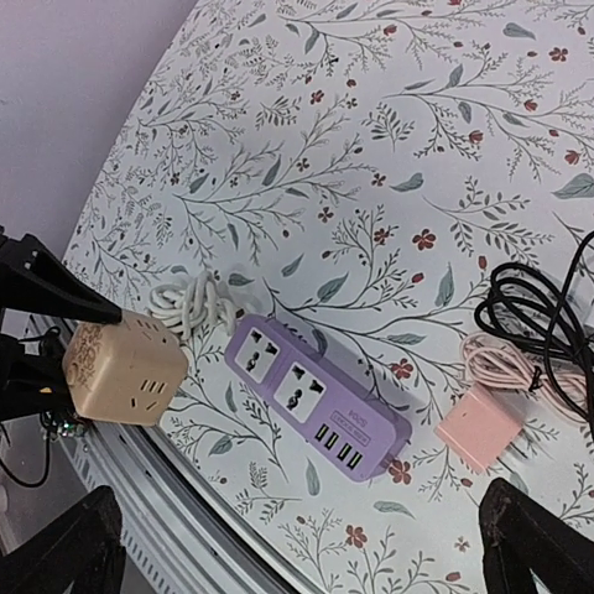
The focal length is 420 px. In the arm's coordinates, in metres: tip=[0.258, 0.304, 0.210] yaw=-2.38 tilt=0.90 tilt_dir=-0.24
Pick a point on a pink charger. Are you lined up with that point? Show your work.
Pink charger: at (479, 427)
Spot straight below the gripper: (461, 445)
Offset right in the picture ≈ 0.011 m
Offset up in the picture ≈ 0.010 m
Picture right, in the arm's axes = (cos(yaw), sin(yaw)) = (cos(-2.38), sin(-2.38)) = (-0.724, -0.690)
Picture up, in the arm's axes = (-sin(yaw), cos(yaw)) = (0.690, -0.724)
Move = offset right × picture right + offset up × picture up = 0.011 × (-0.724, -0.690) + 0.010 × (0.690, -0.724) = (-0.001, -0.015) m
Target = tip + move = (0.258, 0.304) + (-0.001, -0.015) = (0.257, 0.289) m
Length of the move = √((-0.001)² + (-0.015)²) = 0.015 m
Lined up (within 0.02 m)? 0.015 < 0.02, so yes
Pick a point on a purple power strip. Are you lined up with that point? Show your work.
Purple power strip: at (349, 426)
Spot straight below the gripper: (461, 445)
Offset right in the picture ≈ -0.074 m
Offset up in the picture ≈ 0.017 m
Picture right, in the arm's axes = (cos(yaw), sin(yaw)) = (cos(-2.38), sin(-2.38)) = (-0.724, -0.690)
Picture up, in the arm's axes = (-sin(yaw), cos(yaw)) = (0.690, -0.724)
Move = offset right × picture right + offset up × picture up = -0.074 × (-0.724, -0.690) + 0.017 × (0.690, -0.724) = (0.065, 0.039) m
Target = tip + move = (0.258, 0.304) + (0.065, 0.039) = (0.323, 0.343) m
Length of the move = √(0.065² + 0.039²) = 0.076 m
Lined up (within 0.02 m)? 0.076 ≥ 0.02, so no
